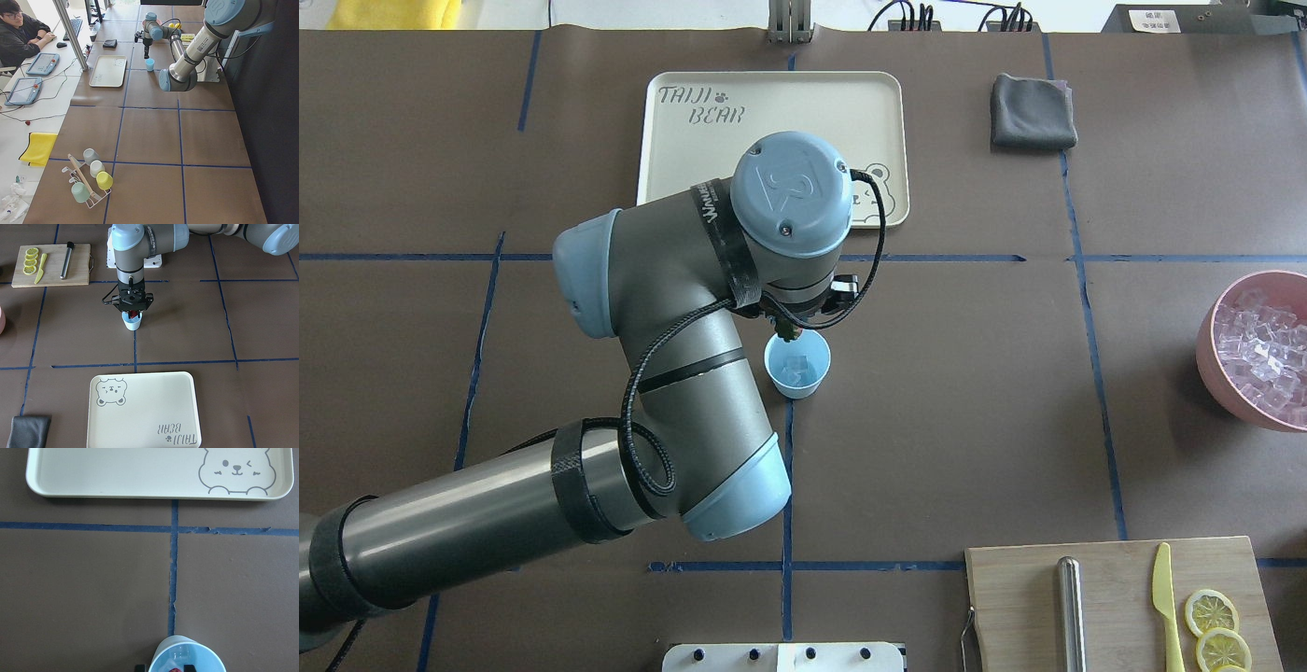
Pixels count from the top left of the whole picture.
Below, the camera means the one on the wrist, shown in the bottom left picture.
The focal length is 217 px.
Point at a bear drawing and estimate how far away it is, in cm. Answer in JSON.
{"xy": [237, 478], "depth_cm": 31.5}
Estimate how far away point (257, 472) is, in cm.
31.6
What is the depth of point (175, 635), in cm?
28.7
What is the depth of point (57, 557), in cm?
30.3
